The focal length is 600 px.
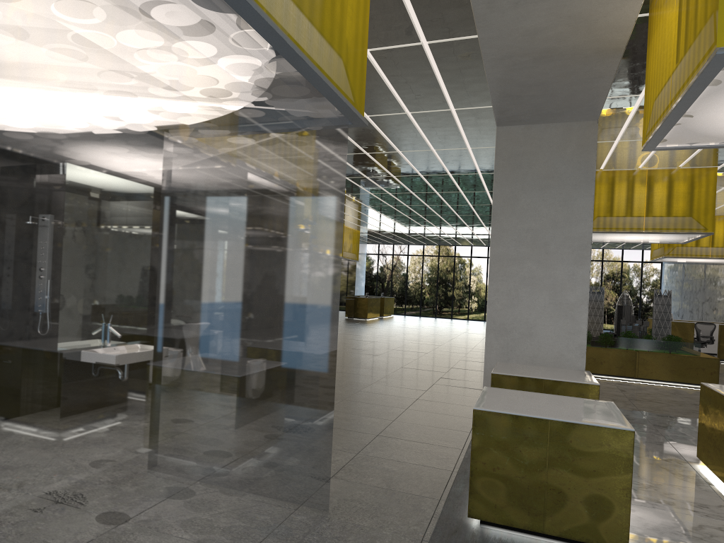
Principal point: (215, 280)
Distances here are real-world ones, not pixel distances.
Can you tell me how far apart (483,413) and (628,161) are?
45.2 feet

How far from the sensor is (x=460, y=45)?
29.4 feet

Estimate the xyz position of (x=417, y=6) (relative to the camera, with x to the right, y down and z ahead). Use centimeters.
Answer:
(262, -354, 779)

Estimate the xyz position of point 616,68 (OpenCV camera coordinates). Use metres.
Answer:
(5.40, -2.85, 8.10)

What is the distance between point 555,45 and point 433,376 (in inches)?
394

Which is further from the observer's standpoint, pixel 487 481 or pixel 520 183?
pixel 520 183

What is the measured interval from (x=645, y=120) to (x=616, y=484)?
15.2 ft

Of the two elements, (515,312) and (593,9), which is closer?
(593,9)

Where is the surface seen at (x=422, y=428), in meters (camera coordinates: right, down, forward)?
(3.36, 2.40, 9.82)

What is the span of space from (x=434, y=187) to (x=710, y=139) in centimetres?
1485

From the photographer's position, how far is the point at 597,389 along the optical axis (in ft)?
25.7

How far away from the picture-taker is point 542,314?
35.6ft

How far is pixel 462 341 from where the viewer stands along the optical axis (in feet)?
90.1

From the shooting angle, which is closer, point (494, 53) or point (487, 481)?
point (487, 481)

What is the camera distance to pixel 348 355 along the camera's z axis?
19494 mm

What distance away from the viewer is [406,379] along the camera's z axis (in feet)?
49.3

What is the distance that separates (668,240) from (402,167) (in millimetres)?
8351

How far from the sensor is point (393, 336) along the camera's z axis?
28.1 meters

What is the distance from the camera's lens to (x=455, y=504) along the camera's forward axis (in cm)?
640

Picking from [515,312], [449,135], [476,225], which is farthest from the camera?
[476,225]

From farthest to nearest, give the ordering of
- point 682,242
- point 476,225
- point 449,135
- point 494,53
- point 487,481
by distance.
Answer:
point 476,225
point 682,242
point 449,135
point 494,53
point 487,481

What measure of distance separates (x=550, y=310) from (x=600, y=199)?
856 cm

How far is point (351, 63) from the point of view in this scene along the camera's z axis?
18.1ft
